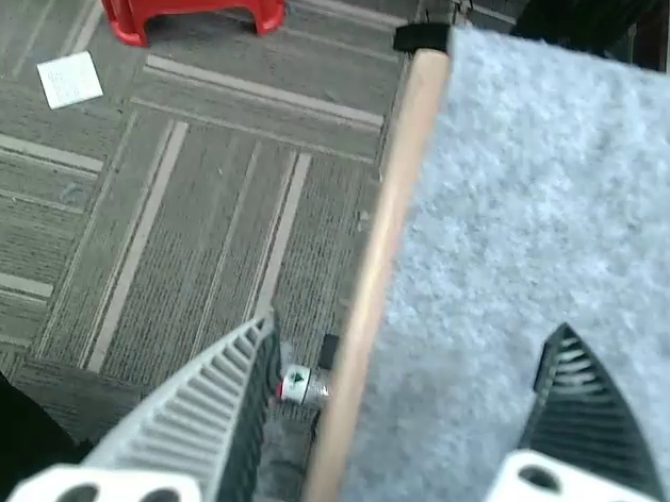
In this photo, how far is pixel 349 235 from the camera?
922 millimetres

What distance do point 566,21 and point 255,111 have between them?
0.615 meters

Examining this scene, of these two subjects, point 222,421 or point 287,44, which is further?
point 287,44

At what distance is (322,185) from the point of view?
36.93 inches

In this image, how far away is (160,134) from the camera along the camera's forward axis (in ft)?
3.047

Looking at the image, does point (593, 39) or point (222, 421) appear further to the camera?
point (593, 39)

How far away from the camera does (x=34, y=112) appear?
91.6cm

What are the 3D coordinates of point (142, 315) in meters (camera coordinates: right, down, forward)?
(-0.343, 0.115, 0.857)

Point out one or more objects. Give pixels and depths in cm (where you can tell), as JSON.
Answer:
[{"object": "paper sheet", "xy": [69, 80], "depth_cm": 94.2}, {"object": "red stool", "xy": [192, 6]}]

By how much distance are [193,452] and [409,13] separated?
3.649 ft

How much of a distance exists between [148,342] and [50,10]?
0.700 metres

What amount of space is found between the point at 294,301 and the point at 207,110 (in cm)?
41.6

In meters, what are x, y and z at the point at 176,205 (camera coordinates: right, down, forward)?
(-0.298, -0.085, 0.902)

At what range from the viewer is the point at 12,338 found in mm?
831

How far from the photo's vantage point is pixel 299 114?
0.965 meters

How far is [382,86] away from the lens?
996mm

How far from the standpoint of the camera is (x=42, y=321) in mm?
842
